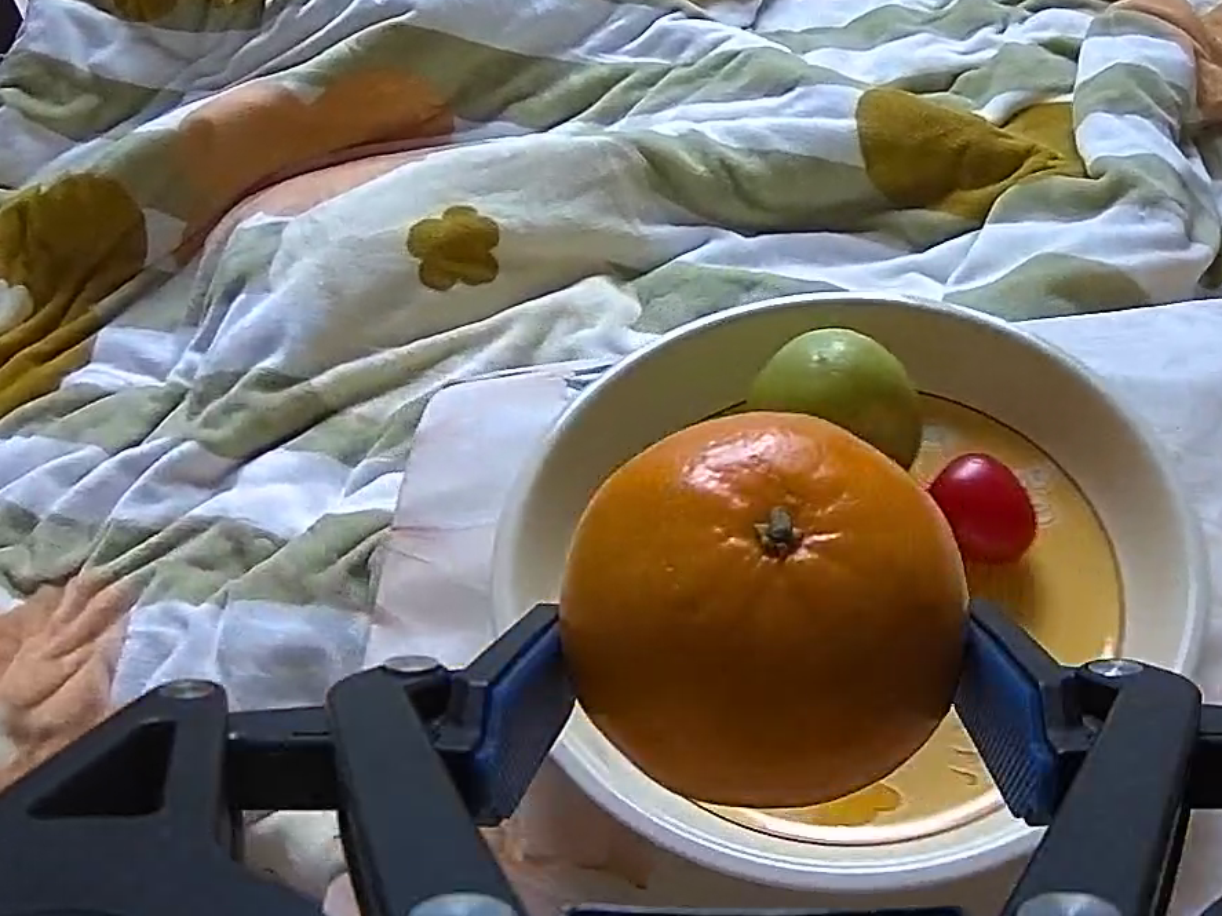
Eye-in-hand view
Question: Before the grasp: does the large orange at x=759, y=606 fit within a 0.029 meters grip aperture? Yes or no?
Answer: no

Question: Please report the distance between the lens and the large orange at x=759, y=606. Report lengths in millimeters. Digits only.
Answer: 114

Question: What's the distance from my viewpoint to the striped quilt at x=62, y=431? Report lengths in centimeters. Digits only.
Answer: 62

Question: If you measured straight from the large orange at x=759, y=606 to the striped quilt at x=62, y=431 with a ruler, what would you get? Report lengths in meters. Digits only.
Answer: 0.71

